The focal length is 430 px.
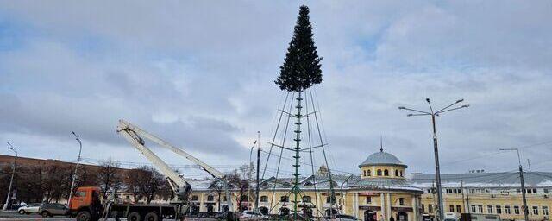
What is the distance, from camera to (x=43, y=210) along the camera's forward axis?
4747 cm

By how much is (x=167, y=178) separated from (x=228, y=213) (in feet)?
23.2

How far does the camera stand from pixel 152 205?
34.5 m

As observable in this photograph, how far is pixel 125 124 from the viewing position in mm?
38031

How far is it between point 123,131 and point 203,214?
1539 inches

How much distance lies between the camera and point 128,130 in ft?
125

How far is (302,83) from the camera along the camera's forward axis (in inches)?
1325

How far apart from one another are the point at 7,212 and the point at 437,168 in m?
50.5

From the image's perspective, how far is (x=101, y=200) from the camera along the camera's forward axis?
3650 centimetres

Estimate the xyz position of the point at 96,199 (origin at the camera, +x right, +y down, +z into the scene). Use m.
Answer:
(-14.61, 7.25, 34.94)

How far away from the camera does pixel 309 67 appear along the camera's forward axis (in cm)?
3319

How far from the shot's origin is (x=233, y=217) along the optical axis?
33.5 meters

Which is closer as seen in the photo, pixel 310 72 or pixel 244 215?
pixel 310 72

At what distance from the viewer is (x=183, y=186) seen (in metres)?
36.1

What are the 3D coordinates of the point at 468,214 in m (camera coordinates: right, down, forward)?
(15.70, 8.46, 35.03)

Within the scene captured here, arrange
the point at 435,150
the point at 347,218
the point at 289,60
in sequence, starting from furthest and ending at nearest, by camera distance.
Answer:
the point at 347,218
the point at 289,60
the point at 435,150

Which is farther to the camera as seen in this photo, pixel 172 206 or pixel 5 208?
pixel 5 208

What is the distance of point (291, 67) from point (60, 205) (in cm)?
3290

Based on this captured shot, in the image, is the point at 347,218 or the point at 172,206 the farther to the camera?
the point at 347,218

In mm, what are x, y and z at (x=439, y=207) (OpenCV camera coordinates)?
(10116, 6005, 26625)

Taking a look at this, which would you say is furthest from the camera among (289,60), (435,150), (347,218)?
(347,218)

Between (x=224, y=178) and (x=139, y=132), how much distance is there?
8.65m

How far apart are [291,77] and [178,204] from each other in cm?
1360
